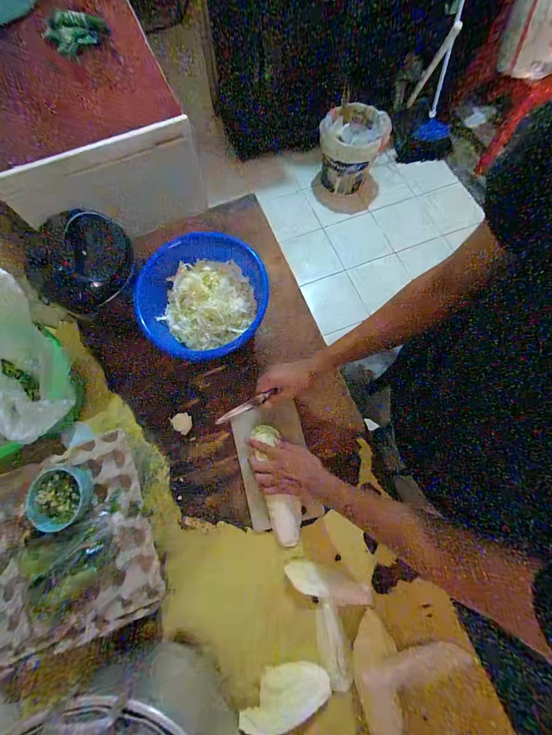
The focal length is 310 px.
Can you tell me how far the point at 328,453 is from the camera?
2.154 feet

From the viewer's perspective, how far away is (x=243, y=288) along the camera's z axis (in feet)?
2.28

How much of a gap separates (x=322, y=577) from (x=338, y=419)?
0.30 metres

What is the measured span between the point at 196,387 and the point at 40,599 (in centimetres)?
42.4

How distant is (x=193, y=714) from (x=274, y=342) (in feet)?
2.12

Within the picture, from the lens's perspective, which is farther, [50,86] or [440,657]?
[50,86]

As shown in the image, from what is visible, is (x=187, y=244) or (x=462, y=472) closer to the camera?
(x=462, y=472)

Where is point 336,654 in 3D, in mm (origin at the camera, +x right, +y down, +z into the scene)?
(104, 508, 605)

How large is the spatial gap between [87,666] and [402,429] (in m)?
0.67

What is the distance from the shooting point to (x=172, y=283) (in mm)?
677

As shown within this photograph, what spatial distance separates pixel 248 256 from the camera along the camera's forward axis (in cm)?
67.7

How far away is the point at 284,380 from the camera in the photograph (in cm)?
70.5

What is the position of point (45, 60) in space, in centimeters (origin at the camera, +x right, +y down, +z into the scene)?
(-50.5, -67.2, 60.2)

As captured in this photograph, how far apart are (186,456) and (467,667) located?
0.61 meters

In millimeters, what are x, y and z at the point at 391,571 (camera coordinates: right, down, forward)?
(212, 375, 622)

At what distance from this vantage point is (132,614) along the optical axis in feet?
1.83

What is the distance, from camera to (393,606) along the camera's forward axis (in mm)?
614

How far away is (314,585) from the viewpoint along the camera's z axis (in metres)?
0.63

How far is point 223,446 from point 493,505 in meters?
0.51

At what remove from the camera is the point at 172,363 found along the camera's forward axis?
69.0cm

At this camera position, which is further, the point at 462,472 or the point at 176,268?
the point at 176,268
